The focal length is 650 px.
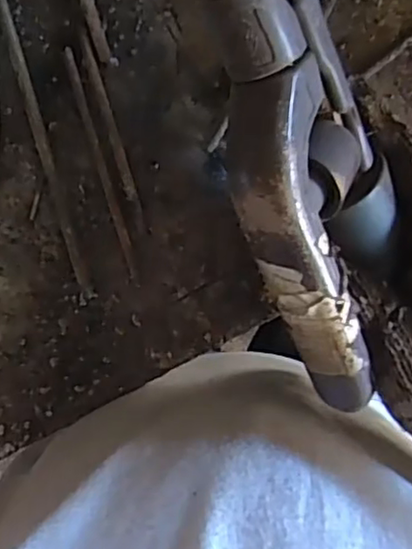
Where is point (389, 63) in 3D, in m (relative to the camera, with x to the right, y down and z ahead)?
(0.088, -0.102, 0.305)

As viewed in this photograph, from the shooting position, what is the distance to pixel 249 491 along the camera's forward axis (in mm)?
258

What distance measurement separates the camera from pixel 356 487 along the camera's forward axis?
26.5 cm

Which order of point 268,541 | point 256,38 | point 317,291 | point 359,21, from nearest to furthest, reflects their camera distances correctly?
1. point 256,38
2. point 317,291
3. point 268,541
4. point 359,21

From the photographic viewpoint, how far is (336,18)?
30.1cm

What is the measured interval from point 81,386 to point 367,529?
0.516 ft

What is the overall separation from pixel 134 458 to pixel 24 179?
147 millimetres

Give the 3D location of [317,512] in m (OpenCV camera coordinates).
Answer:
(0.043, 0.091, 0.255)

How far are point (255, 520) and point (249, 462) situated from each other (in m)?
0.024

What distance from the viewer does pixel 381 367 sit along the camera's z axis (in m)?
0.244

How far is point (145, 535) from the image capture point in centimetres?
25.1

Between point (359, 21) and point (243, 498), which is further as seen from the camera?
point (359, 21)

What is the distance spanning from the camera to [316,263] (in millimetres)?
211

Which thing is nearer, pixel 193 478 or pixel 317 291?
pixel 317 291

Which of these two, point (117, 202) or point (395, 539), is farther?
point (117, 202)

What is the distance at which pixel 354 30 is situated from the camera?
0.995ft

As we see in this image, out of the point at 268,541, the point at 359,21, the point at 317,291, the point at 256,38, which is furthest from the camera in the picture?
the point at 359,21

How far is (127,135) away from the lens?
0.317 m

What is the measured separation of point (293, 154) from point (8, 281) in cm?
19.5

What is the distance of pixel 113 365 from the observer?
0.338 m

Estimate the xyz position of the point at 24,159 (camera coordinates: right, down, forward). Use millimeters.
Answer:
(-91, -58, 323)

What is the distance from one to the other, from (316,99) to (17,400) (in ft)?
0.748
